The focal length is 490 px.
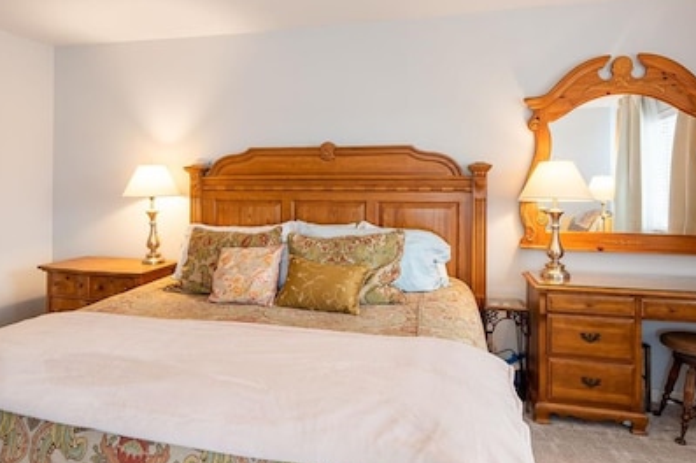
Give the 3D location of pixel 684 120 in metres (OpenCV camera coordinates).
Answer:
(2.05, -0.70, 3.04)

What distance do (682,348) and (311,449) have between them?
7.82ft

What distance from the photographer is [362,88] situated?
3404 millimetres

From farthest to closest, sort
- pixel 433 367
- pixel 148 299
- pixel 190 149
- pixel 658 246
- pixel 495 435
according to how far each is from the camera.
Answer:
1. pixel 190 149
2. pixel 658 246
3. pixel 148 299
4. pixel 433 367
5. pixel 495 435

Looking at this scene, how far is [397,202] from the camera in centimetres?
331

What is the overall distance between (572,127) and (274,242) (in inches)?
80.0

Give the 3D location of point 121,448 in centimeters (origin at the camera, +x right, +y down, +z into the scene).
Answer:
(-63, 59, 137)

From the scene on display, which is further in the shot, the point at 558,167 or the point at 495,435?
the point at 558,167

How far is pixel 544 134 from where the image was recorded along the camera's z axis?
3.17 meters

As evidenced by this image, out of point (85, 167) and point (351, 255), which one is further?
point (85, 167)

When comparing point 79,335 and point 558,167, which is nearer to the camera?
point 79,335

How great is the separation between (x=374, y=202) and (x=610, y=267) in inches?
60.8

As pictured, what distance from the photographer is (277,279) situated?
2713 mm

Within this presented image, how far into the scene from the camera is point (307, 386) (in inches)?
56.4

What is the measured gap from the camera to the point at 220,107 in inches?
142

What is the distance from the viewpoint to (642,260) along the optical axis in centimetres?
318

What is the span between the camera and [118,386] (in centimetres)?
143

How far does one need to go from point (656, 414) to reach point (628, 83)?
6.47ft

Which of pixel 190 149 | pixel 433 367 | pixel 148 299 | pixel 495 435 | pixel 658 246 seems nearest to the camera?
pixel 495 435

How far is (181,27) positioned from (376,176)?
5.91ft

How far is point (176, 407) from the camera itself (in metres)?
1.35

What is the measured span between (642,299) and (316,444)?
2201 mm

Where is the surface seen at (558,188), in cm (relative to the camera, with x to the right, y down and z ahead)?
(121, -26, 288)
